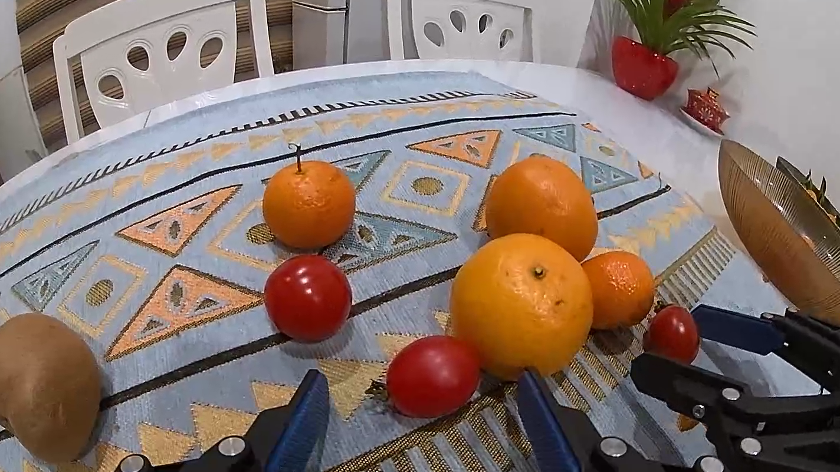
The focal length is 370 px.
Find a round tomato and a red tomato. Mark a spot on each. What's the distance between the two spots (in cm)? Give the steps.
Round tomato: pixel (670, 336), depth ≈ 14.0 cm
Red tomato: pixel (307, 291), depth ≈ 12.5 cm
Gap across the image ≈ 15.9 cm
Depth gap = 14.0 − 12.5 = 1.5 cm
Total distance = √(gap across the image² + depth gap²) = √(15.9² + 1.5²) = 16.0 cm
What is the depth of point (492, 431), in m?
0.125
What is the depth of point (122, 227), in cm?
16.5
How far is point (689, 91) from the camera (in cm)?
52.3
